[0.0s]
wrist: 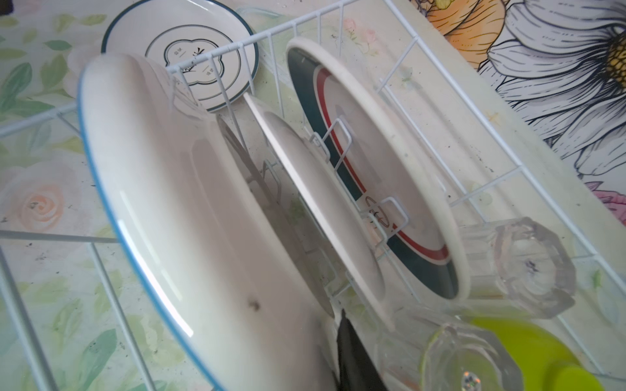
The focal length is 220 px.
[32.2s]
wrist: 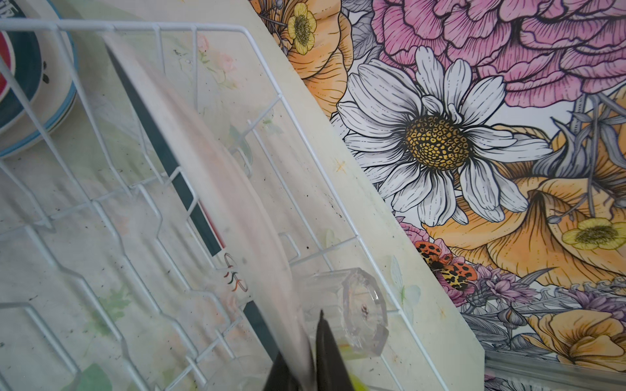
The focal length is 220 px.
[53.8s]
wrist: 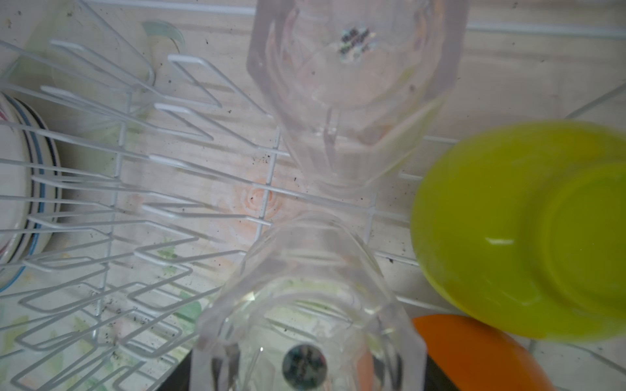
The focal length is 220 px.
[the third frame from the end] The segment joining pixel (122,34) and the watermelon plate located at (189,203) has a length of 351 mm.
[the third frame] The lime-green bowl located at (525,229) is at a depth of 86 mm.
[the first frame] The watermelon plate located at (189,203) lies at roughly 60 mm from the camera.
